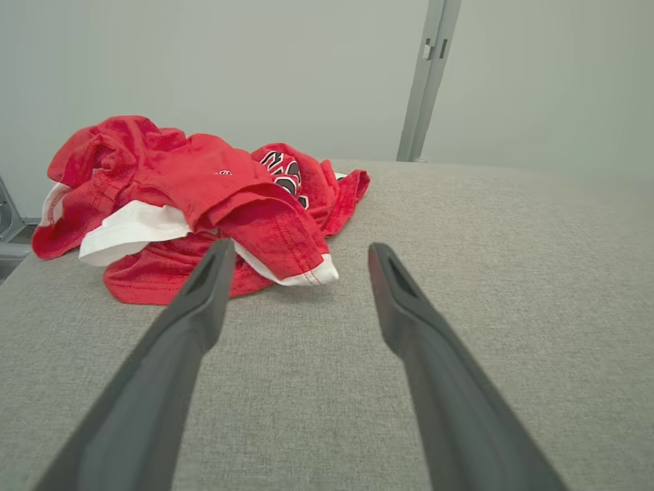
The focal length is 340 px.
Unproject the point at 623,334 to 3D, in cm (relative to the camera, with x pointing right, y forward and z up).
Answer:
(21.1, 25.5, -6.3)

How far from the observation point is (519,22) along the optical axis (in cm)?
66.2

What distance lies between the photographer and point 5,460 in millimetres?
153

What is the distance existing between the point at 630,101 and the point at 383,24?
60.5cm

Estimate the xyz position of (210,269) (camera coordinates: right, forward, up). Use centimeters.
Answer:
(-3.3, 9.1, -0.7)

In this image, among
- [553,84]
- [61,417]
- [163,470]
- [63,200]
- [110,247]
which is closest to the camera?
[163,470]

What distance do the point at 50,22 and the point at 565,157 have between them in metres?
1.154

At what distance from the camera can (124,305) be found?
232 millimetres

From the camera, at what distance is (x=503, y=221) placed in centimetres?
35.4

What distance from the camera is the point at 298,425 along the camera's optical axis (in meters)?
0.187

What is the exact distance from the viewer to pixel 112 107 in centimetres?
63.5

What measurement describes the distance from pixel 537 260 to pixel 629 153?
83.0cm

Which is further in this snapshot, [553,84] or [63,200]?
[553,84]

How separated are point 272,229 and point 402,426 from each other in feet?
0.467

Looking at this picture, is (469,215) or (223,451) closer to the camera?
(223,451)

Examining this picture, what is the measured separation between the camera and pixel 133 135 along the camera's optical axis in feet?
0.962

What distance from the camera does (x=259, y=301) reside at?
0.244m

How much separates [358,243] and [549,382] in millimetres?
163

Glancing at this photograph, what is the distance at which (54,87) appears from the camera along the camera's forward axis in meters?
0.594

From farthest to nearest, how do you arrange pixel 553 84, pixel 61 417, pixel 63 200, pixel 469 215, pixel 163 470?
pixel 553 84, pixel 469 215, pixel 63 200, pixel 61 417, pixel 163 470

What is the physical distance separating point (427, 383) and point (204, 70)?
0.721 meters

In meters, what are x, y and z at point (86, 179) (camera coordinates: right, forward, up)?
(-0.223, 0.281, 0.061)
